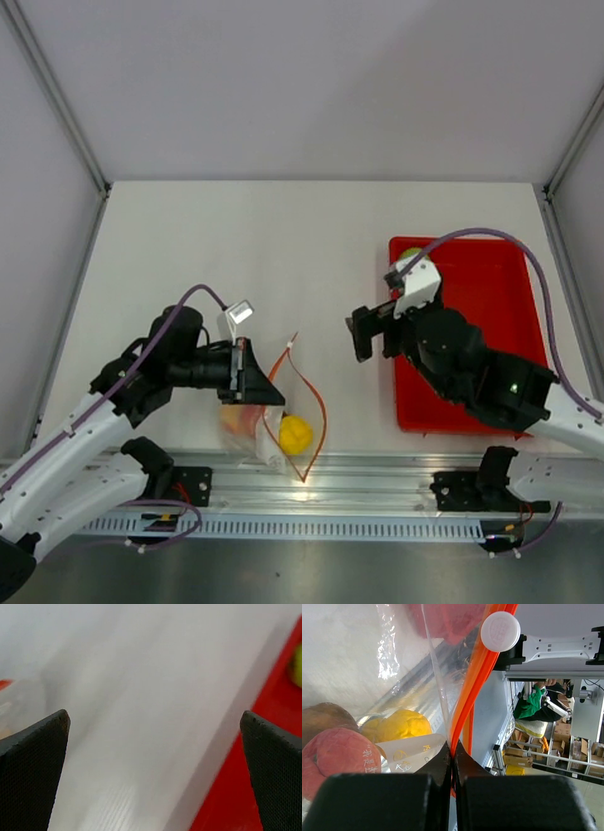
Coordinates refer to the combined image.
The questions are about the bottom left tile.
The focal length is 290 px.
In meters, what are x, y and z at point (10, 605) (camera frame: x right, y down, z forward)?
(-0.260, -0.207, 0.513)

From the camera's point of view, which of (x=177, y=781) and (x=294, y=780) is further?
(x=177, y=781)

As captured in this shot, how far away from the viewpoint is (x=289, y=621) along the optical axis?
0.482m

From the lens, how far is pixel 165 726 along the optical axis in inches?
17.11

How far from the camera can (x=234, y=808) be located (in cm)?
39.0

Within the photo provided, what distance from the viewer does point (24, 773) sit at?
10.5cm

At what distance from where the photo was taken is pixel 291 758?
0.322ft

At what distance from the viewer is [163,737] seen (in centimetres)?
42.9

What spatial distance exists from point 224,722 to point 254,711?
0.055 metres

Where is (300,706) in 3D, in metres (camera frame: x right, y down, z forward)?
(0.231, -0.017, 0.433)

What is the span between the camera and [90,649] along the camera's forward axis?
479 millimetres

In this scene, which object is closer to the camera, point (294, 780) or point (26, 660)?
point (294, 780)

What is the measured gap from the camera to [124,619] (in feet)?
1.625

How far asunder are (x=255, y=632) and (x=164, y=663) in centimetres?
16.7

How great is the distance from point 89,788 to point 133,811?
0.069 metres

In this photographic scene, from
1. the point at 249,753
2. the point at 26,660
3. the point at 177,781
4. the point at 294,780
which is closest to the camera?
the point at 294,780

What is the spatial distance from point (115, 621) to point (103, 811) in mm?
314
